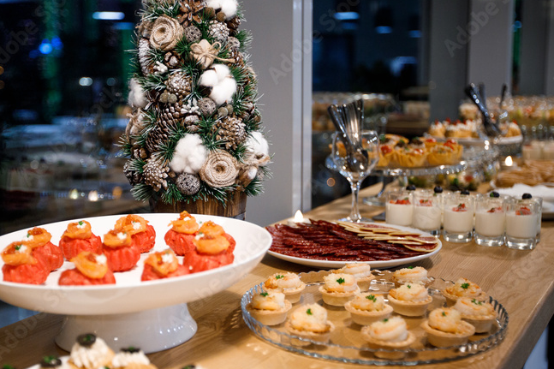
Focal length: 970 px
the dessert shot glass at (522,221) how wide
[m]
0.06

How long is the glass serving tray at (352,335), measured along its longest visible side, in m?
0.29

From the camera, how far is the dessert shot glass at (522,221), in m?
1.52

